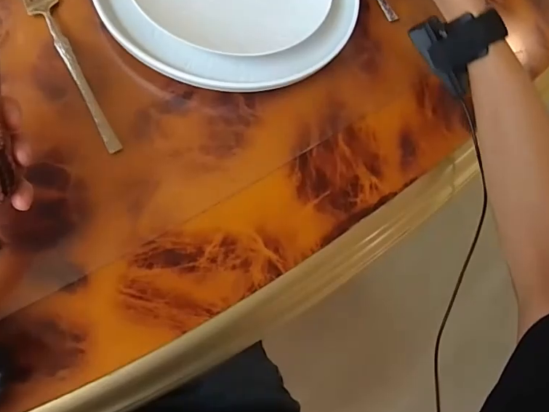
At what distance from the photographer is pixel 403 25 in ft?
1.291

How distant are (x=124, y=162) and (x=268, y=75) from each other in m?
0.125

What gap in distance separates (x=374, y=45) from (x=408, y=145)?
0.096 meters

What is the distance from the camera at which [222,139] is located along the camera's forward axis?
0.329 metres

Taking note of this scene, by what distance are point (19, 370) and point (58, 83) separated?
0.216 meters

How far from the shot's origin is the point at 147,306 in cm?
29.6

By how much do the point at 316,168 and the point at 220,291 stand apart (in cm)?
11.8

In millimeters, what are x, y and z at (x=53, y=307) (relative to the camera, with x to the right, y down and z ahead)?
(-148, 73, 275)

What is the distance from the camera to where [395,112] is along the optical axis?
1.234 feet

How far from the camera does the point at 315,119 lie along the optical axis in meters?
0.353

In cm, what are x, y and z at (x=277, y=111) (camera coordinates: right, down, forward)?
(0.3, -7.3, 34.5)

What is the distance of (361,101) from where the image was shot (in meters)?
0.367

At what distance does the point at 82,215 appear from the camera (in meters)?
0.292

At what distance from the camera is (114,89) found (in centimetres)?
31.5

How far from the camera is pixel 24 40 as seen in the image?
11.75 inches

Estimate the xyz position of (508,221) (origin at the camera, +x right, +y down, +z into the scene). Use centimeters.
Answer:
(18.4, 1.5, 31.4)
